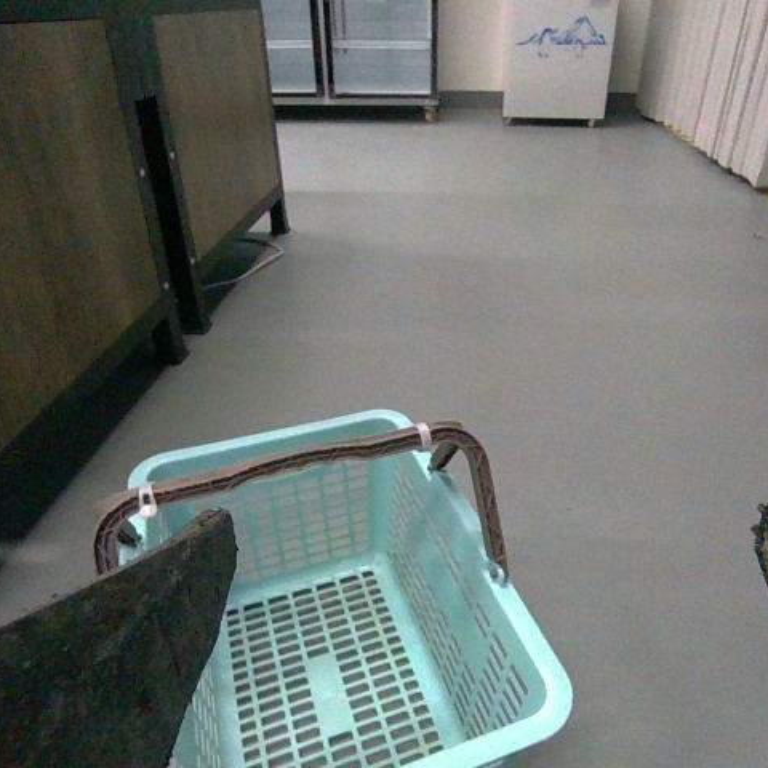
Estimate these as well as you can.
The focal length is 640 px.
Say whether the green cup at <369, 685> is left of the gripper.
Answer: not in this picture
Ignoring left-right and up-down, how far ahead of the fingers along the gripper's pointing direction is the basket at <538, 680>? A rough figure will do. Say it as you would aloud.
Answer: eight inches
